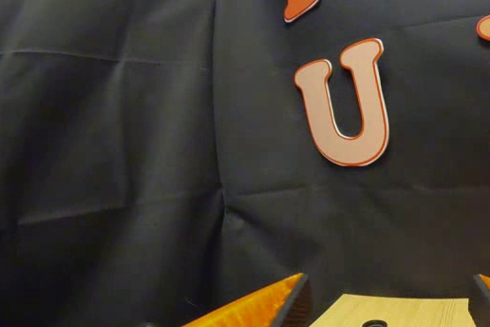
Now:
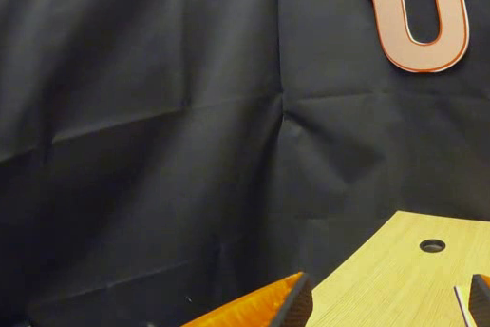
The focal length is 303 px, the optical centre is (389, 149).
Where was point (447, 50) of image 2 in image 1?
[371, 144]
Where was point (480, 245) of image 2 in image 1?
[421, 323]
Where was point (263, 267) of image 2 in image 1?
out of view
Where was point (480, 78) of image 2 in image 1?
[404, 170]
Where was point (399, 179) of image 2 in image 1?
[340, 266]
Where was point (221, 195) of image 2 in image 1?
[174, 285]
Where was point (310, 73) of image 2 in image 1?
[246, 167]
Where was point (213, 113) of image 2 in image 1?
[158, 208]
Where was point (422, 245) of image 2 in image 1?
[364, 326]
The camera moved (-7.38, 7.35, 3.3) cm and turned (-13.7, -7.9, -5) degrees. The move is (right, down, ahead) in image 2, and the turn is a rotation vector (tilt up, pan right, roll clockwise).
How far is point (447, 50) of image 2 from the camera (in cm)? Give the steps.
Match in image 1: (371, 144)
Lens distortion: too large to triangulate
Estimated depth ≈ 65.8 cm
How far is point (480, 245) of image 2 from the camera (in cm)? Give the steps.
Match in image 1: (421, 323)
Lens distortion: too large to triangulate
Estimated depth ≈ 58.6 cm
